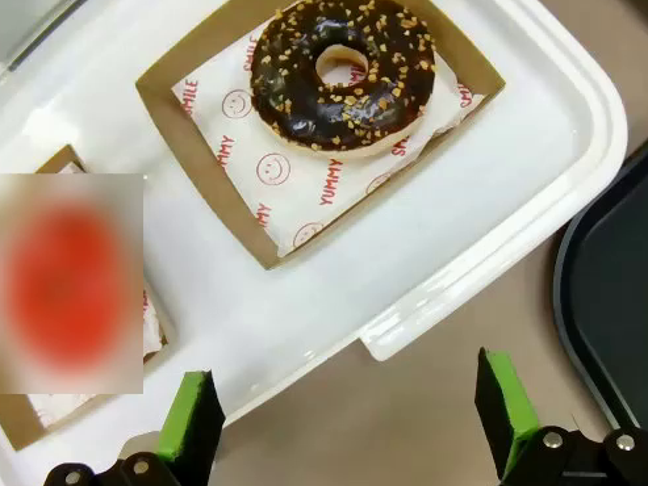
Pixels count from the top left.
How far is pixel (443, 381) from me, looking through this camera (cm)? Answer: 23.0 cm
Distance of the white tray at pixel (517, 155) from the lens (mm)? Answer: 226 mm
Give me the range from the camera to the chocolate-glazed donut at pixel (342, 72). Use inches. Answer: 9.3 in
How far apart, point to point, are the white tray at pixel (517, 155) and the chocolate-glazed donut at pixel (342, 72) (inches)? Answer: 3.9 in
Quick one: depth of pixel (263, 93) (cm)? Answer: 21.8 cm
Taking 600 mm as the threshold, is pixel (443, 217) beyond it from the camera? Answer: no
